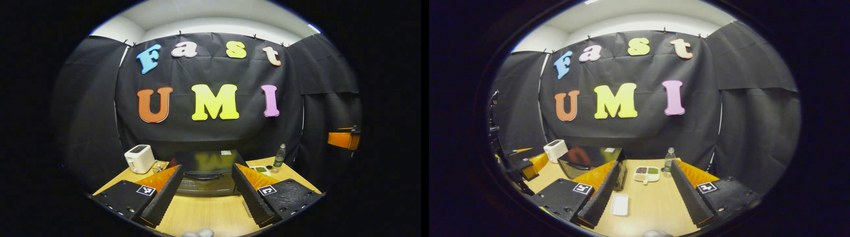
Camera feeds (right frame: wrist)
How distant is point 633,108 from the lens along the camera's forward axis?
30.37 inches

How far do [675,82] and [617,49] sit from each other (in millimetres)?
594

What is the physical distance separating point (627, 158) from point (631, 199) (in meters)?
0.463

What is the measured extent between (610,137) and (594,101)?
34.3cm

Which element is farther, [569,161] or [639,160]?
[639,160]

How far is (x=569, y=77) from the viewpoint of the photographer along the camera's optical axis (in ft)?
2.319

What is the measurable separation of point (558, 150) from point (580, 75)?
0.721m

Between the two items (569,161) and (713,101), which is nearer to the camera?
(569,161)

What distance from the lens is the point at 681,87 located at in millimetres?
709

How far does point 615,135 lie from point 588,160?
0.383 meters

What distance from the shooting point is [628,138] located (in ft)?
2.592

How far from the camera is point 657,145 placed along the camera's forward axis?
2.580ft

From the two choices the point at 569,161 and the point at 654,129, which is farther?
the point at 654,129

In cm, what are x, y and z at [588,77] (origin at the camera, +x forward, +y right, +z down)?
(73.8, -44.0, -40.2)

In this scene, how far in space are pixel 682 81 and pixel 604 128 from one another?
0.732 metres

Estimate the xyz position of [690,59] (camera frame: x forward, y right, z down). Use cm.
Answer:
(67.1, 42.1, -58.8)

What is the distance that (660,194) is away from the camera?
0.385 metres

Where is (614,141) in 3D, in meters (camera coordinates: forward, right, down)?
(0.798, -0.206, 0.182)

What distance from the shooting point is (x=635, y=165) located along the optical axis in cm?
67.7

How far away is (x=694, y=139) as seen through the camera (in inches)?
30.04

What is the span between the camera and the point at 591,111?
77.1cm
